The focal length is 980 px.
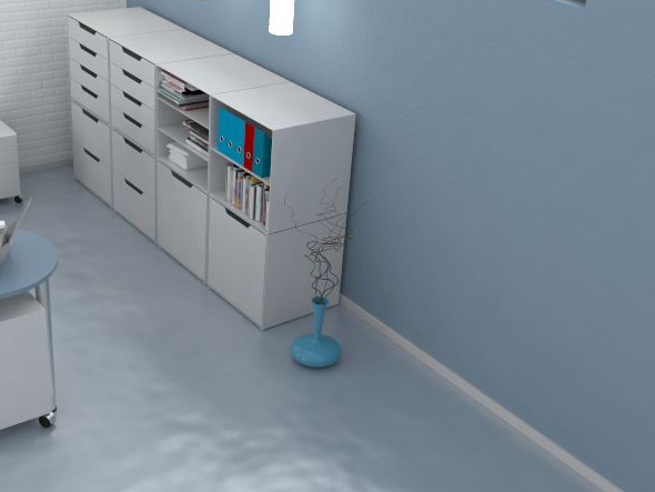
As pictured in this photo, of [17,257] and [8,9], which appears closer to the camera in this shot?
[17,257]

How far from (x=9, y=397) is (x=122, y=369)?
71 centimetres

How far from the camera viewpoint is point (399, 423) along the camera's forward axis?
4.67m

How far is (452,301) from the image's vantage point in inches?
192

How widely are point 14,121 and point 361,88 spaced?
282 centimetres

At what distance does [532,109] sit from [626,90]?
493 millimetres

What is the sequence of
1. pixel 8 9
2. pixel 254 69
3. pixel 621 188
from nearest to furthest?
pixel 621 188
pixel 254 69
pixel 8 9

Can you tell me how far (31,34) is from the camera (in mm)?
6520

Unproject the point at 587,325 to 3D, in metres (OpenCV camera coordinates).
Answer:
(1.12, 0.34, 4.21)

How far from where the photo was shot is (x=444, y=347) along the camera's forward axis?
500 centimetres

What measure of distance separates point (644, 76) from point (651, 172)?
1.22ft

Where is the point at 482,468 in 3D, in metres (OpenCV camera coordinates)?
(0.70, 1.00, 4.42)

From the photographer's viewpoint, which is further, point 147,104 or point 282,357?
point 147,104

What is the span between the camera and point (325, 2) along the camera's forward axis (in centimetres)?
511

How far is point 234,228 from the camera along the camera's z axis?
208 inches

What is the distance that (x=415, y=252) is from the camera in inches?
197

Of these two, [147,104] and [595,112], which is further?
[147,104]

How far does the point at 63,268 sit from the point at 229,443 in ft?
6.05

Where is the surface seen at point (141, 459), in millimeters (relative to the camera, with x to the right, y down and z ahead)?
(-806, 925, 4321)

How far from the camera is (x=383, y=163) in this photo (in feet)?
16.5

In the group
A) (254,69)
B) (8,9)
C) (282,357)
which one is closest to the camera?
(282,357)

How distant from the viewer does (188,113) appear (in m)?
5.43

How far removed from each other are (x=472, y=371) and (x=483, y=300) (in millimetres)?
408
